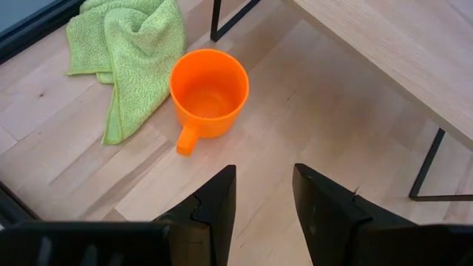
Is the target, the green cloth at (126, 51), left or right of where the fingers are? left
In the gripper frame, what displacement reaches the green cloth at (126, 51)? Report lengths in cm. 16.0 cm to the left, then 5.2 cm up, then 23.8 cm forward
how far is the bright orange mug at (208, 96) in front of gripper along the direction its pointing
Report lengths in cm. 24.3 cm
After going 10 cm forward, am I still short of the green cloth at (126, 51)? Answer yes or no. yes
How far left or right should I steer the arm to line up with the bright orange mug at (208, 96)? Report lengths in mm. 54 mm to the left
